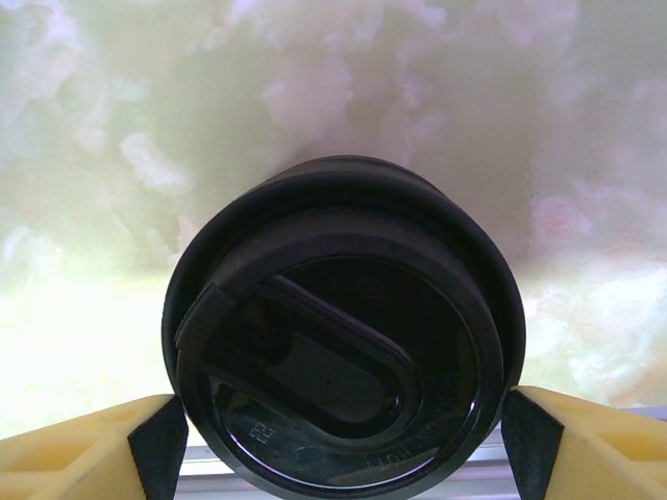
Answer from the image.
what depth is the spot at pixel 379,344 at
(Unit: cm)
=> 8.3 centimetres
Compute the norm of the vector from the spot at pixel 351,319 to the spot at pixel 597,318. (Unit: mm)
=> 110 millimetres
